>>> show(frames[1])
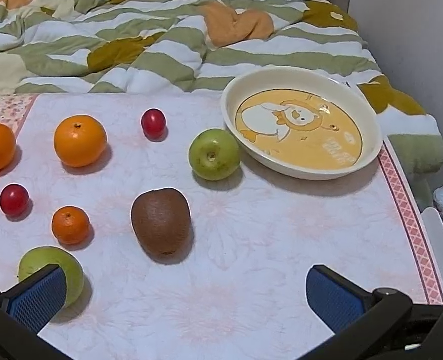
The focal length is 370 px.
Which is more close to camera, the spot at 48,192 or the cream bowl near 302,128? Pretty sure it's the spot at 48,192.
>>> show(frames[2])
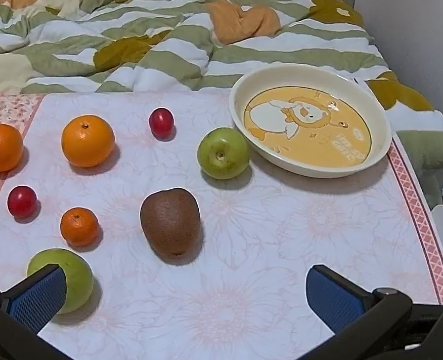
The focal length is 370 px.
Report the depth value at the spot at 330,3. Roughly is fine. It's 117 centimeters away.
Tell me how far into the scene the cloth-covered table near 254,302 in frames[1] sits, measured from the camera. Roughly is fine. Approximately 31 centimeters.
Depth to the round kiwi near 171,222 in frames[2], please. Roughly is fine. That's 32 centimeters.
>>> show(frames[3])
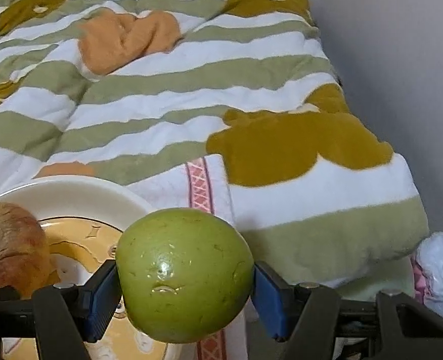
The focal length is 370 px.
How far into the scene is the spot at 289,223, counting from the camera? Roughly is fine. 40 centimeters.
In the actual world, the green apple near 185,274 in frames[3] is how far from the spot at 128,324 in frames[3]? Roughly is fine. It comes to 13 centimeters.
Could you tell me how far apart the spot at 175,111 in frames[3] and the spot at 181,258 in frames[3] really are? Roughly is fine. My estimate is 51 centimeters.
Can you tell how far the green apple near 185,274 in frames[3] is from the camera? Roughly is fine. Roughly 12 centimeters from the viewpoint.
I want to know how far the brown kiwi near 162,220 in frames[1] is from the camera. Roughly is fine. 32 centimeters.
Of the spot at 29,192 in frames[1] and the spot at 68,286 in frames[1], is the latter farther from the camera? No
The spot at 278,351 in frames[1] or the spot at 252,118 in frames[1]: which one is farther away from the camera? It's the spot at 252,118 in frames[1].
